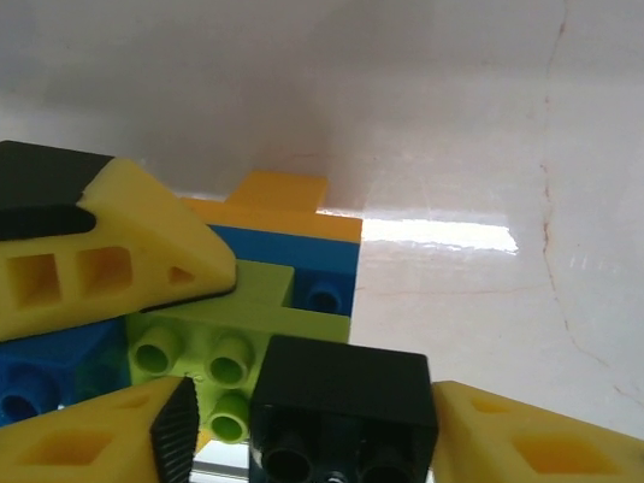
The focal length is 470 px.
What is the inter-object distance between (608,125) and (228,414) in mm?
160

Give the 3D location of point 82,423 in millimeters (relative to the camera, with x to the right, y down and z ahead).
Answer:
(-37, 28, 71)

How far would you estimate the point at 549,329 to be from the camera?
8.17 inches

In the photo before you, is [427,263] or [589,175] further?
[427,263]

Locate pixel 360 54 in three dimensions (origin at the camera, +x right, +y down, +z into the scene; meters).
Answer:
(0.014, -0.067, 0.169)

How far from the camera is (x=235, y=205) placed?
15.8 cm

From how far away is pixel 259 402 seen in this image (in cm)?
8.1

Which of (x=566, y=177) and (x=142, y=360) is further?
(x=566, y=177)

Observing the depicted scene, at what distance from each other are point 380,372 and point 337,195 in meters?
0.11

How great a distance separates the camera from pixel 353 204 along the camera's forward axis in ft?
0.64

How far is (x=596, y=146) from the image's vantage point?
173 mm

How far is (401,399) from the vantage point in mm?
84

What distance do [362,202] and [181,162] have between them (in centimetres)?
7.7

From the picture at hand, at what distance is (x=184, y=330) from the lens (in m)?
0.10

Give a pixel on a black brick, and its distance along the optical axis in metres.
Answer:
[342, 406], 0.081 metres

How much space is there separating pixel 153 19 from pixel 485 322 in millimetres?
183

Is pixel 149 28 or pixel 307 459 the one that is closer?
pixel 307 459

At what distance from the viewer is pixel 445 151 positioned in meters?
0.18
